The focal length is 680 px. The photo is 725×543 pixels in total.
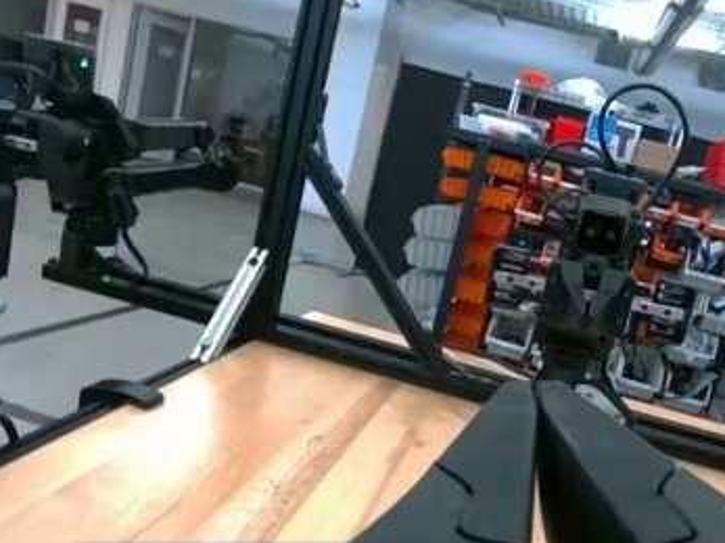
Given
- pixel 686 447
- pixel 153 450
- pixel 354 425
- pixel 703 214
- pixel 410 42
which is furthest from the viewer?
pixel 410 42

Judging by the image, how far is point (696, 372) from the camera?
7.155ft

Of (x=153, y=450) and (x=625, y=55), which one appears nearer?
(x=153, y=450)

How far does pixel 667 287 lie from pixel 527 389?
90.68 inches

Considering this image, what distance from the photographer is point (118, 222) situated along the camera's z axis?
874 mm

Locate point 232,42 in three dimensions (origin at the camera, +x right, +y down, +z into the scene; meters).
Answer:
(-0.874, -1.587, 4.919)

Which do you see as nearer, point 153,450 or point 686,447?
point 153,450

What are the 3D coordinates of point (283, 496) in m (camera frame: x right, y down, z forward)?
(-0.055, 0.161, 0.493)

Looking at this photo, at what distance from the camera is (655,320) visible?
7.181 ft

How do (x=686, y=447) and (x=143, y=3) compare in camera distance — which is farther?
(x=143, y=3)

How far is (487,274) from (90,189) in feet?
6.302

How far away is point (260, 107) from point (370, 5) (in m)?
1.141

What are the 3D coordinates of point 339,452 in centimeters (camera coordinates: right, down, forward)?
(-1.7, 15.3, 57.4)

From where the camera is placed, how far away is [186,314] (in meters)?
0.853

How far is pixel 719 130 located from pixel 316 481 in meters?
4.863

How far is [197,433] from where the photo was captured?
565mm

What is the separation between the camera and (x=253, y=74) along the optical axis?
4.900 meters

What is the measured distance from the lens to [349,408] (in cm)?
67.1

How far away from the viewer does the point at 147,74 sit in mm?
5042

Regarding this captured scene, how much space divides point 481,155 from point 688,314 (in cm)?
101.6

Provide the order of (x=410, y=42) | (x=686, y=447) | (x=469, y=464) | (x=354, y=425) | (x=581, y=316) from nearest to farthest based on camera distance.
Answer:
(x=469, y=464) → (x=581, y=316) → (x=354, y=425) → (x=686, y=447) → (x=410, y=42)

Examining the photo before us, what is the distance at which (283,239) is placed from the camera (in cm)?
80.7

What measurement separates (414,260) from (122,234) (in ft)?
6.956
